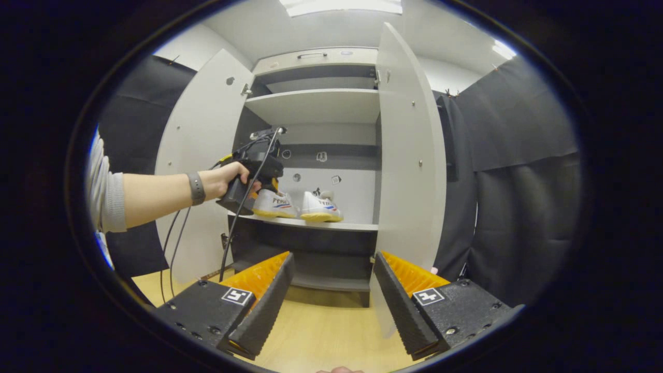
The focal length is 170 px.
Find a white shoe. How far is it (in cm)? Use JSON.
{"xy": [321, 210], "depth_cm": 41.4}
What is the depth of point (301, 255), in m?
0.61
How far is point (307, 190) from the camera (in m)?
0.72
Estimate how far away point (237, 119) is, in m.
0.45
